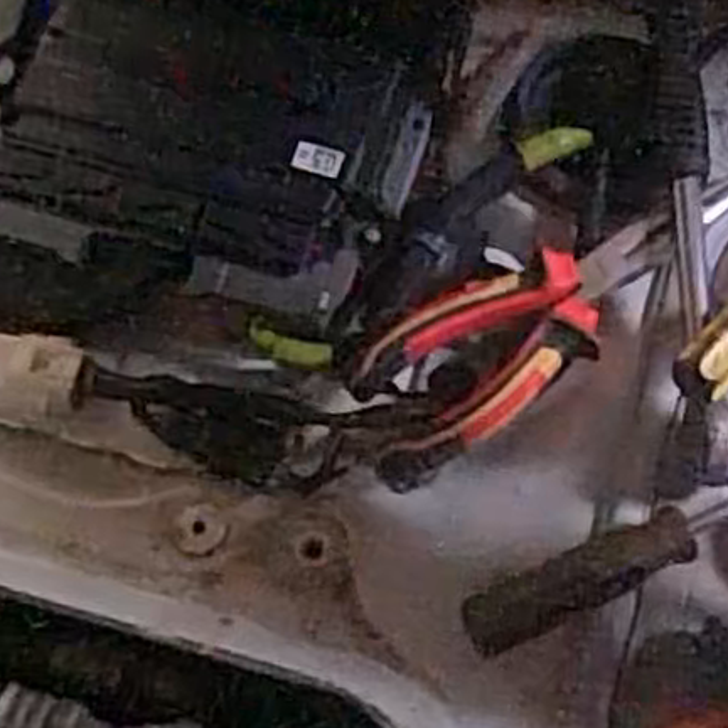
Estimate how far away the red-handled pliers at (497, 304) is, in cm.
51.0
